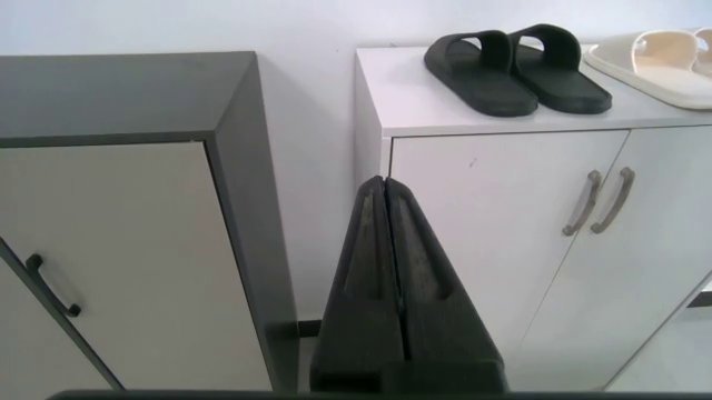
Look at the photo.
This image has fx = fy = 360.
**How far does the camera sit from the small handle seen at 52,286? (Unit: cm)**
41.5

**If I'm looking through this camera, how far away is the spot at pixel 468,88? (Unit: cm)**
36.5

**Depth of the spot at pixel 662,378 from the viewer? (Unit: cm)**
91.8

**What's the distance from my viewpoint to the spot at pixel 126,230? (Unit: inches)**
14.3

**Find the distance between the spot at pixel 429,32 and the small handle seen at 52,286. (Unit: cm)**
57.7

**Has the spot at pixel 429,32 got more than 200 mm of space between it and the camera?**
yes

